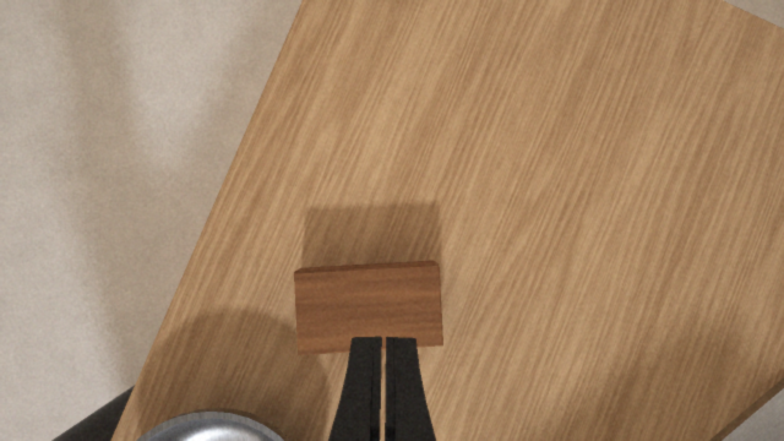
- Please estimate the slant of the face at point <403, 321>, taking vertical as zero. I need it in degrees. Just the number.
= 90
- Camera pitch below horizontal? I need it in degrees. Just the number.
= 87
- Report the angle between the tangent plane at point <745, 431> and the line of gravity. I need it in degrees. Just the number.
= 89
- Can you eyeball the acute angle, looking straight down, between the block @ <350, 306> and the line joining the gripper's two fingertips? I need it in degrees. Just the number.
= 4
